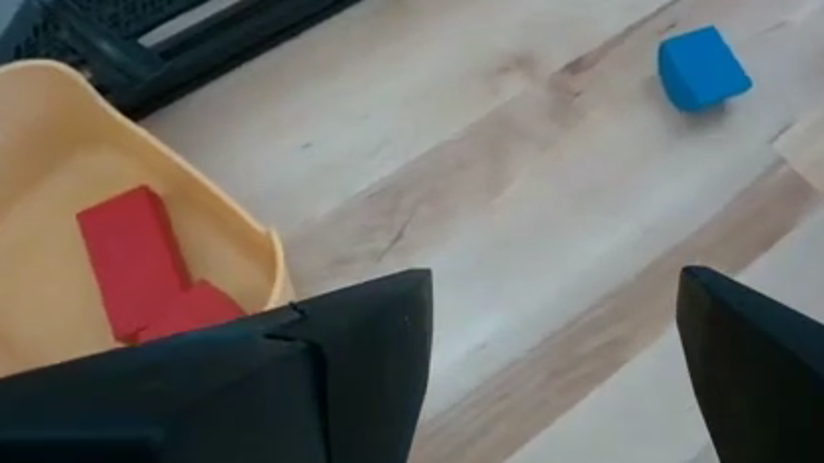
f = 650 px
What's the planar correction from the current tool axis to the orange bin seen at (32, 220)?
left: 21.7 centimeters / down: 5.6 centimeters
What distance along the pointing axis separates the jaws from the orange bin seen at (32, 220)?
~16.4 centimeters
